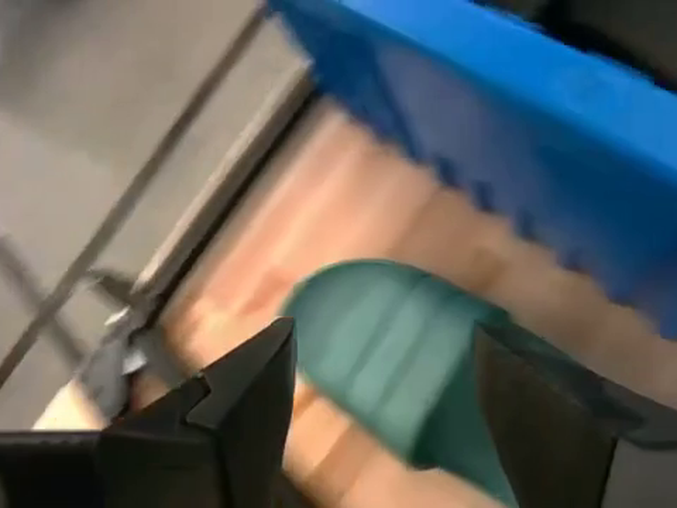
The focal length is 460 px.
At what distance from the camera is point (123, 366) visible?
358mm

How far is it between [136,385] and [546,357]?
34.9cm

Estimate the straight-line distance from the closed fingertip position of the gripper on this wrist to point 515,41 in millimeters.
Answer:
83

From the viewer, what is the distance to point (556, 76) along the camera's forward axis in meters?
0.11

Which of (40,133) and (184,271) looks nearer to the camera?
(184,271)

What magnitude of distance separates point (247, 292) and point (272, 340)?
0.891 ft

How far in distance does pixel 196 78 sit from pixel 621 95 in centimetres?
190.7

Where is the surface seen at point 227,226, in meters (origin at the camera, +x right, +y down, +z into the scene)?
(-0.092, -0.023, 0.379)

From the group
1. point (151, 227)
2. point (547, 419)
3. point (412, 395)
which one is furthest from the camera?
point (151, 227)

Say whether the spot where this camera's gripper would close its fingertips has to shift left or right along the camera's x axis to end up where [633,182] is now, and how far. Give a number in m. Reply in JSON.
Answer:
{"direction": "right", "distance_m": 0.062}

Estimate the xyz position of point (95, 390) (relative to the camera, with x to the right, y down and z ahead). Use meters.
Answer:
(-0.192, 0.107, 0.358)

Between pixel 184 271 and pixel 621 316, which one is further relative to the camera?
pixel 184 271

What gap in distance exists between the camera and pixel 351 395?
0.822 feet

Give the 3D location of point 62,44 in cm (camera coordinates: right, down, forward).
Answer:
(-131.8, -100.1, 218.1)

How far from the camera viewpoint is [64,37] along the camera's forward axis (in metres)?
2.20

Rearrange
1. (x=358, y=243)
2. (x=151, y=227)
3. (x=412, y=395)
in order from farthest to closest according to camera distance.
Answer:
(x=151, y=227)
(x=358, y=243)
(x=412, y=395)

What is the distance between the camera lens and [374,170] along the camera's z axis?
342 mm

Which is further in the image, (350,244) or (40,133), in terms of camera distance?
(40,133)

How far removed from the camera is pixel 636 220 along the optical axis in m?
0.13

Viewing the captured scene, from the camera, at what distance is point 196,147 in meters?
1.67

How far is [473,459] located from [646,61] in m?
0.25

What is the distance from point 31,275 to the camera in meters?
1.74

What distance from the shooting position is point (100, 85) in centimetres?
197.9

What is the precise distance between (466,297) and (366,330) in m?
0.06

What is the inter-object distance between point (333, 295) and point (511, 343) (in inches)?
8.15

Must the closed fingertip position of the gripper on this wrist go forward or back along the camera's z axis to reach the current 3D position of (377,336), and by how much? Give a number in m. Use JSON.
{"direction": "forward", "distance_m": 0.146}

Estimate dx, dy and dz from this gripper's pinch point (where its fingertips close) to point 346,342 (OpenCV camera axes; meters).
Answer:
(-0.007, 0.031, 0.153)
